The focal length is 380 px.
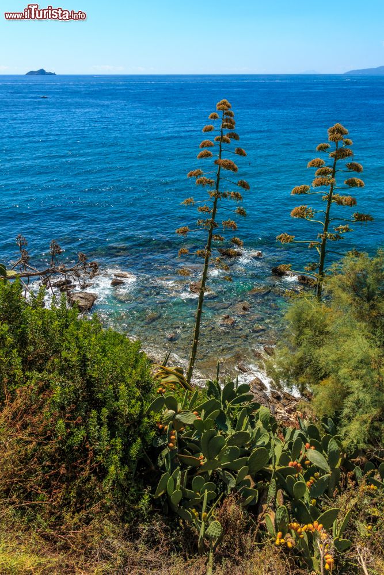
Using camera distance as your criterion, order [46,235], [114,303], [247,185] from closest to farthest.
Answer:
[247,185] < [114,303] < [46,235]

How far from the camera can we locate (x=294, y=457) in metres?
6.35

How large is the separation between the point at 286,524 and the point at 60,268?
649 centimetres

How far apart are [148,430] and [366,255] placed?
7601 millimetres

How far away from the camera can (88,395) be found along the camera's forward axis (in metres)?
5.77

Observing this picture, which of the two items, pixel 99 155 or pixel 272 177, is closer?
pixel 272 177

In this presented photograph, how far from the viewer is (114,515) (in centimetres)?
508

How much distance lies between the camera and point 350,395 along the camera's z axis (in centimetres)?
739

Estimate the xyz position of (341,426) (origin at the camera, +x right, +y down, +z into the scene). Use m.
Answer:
(3.09, 2.88, 7.87)

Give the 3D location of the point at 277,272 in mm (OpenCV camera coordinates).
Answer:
(5412, -962, 24078)

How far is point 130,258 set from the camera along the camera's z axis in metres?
26.2

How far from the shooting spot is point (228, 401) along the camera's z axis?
7574 mm

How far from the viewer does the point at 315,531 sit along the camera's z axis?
16.9ft

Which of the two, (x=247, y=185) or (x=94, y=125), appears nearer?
(x=247, y=185)

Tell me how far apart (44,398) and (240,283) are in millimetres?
18498

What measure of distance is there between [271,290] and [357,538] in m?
17.5

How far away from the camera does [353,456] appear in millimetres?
7020

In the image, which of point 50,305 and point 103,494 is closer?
point 103,494

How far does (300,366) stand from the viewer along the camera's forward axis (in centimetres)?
1087

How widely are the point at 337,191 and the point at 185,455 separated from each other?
126 feet

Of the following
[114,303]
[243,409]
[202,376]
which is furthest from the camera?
[114,303]

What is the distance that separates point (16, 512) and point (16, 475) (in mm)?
423

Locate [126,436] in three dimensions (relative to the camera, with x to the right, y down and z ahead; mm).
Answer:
(-948, 2159, 5516)
